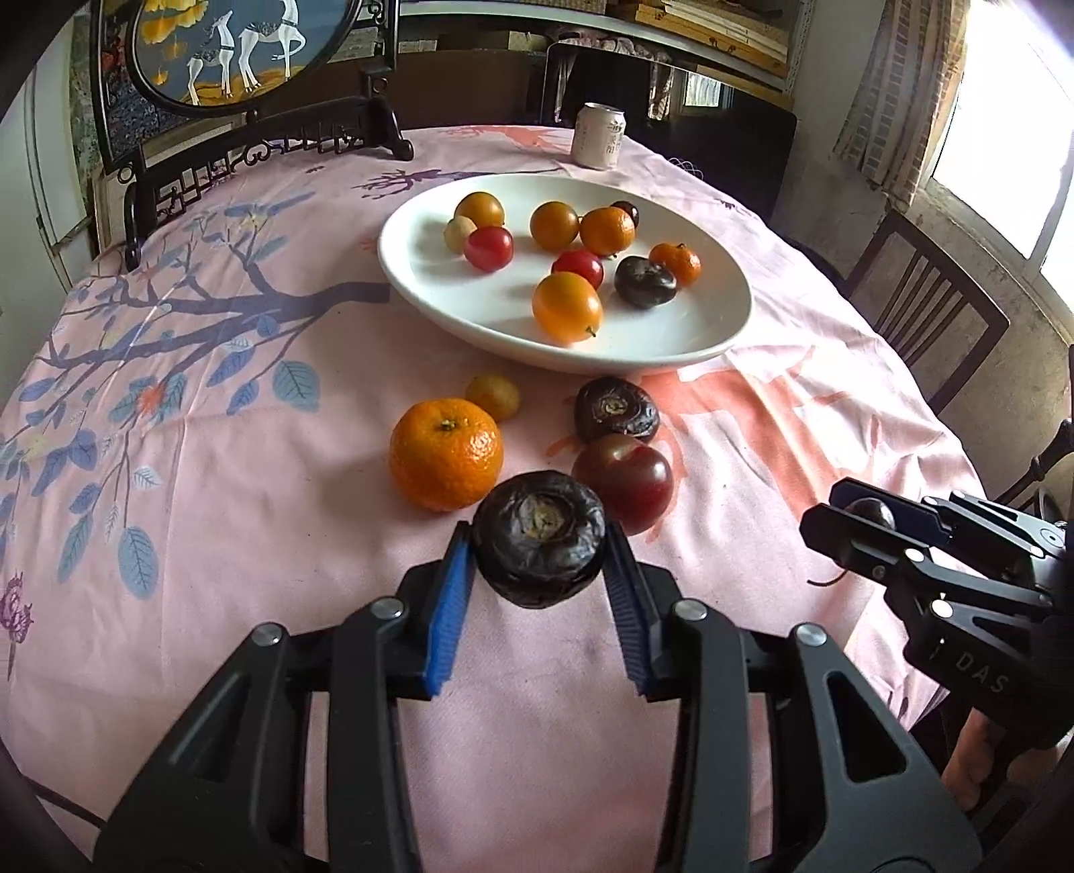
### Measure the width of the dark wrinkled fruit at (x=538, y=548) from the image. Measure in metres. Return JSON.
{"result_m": 0.038}

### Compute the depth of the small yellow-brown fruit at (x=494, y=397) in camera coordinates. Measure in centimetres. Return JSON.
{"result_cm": 18.2}

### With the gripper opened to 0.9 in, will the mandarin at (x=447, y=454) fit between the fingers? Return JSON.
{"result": false}

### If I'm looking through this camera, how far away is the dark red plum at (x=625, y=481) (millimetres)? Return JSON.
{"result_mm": 146}

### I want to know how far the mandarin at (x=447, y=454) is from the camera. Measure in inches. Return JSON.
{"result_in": 5.7}

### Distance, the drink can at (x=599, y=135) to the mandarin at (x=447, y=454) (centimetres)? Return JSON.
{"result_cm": 49.4}

